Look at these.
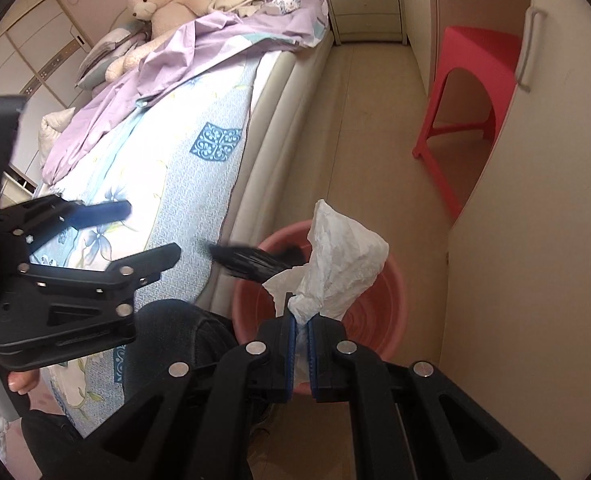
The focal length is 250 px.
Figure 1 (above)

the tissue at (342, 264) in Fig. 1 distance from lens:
12 cm
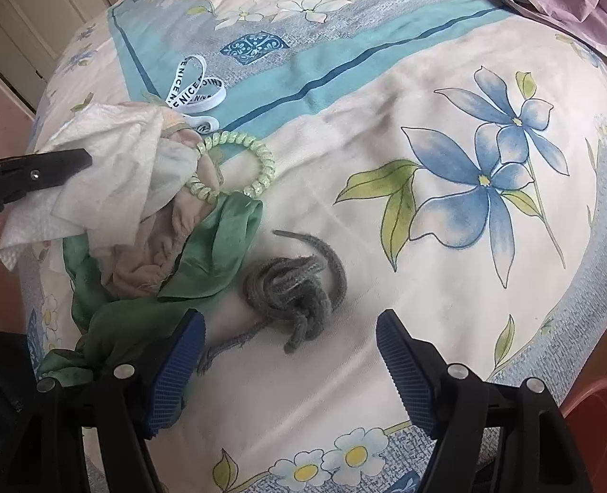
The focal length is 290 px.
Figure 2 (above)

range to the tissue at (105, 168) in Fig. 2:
12 cm
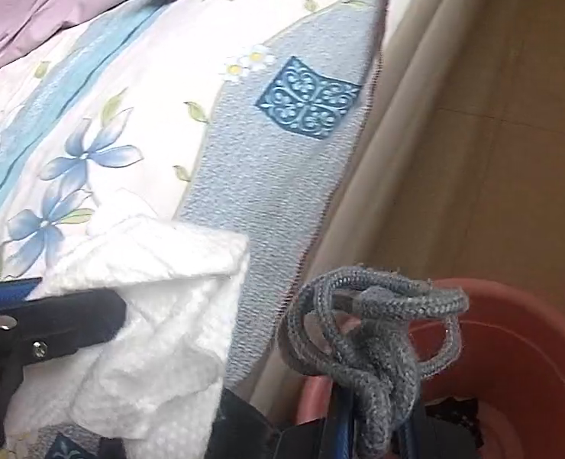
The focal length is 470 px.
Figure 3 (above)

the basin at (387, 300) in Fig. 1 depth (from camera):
38 cm
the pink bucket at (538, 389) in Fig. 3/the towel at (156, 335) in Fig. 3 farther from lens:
The pink bucket
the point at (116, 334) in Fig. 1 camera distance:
8 cm
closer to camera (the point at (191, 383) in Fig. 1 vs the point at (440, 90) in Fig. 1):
The point at (191, 383) in Fig. 1
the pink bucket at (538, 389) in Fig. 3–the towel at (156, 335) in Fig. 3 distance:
42 cm
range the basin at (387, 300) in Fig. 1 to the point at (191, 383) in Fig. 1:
37 cm
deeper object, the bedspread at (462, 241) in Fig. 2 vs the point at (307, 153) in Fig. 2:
The point at (307, 153) in Fig. 2
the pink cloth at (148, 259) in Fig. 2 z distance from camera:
16 cm
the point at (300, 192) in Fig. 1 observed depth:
77 cm
